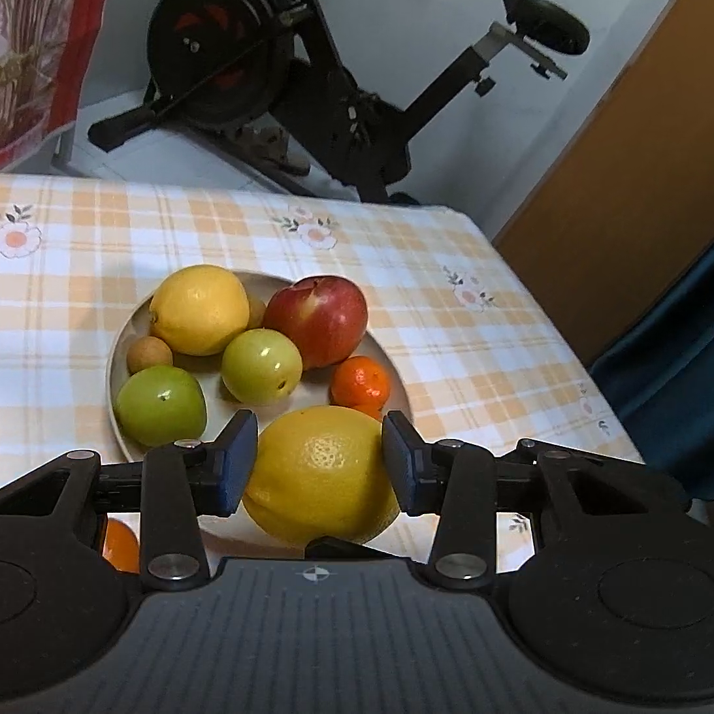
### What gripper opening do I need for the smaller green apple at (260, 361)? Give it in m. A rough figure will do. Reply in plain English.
About 0.05 m across.

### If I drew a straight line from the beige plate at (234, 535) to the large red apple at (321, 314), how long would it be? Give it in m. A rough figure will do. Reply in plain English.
Roughly 0.14 m in a straight line.

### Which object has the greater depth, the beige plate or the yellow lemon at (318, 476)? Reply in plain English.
Farther: the beige plate

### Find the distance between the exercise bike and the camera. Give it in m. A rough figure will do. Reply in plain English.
1.11 m.

